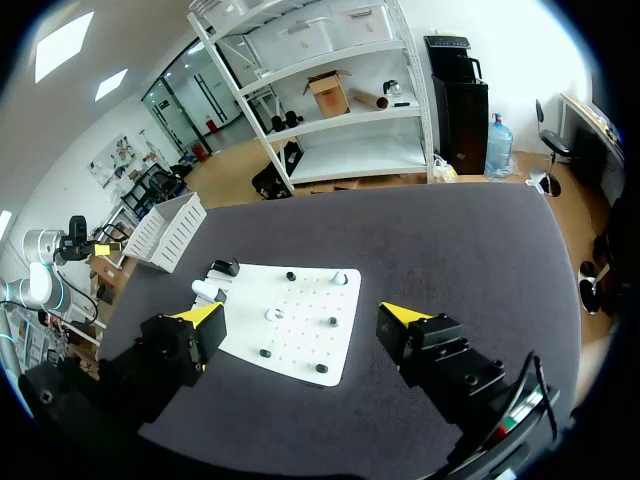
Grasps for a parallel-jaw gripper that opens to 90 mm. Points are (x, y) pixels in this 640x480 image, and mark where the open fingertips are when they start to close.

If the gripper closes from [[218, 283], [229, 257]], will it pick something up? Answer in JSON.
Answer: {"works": true}

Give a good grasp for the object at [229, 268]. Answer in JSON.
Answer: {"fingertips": [[212, 274], [247, 266]]}

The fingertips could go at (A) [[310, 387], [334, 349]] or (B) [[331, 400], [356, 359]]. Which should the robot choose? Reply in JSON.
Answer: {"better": "A", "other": "misses"}

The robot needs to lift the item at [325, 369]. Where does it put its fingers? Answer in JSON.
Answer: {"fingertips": [[316, 380], [329, 357]]}

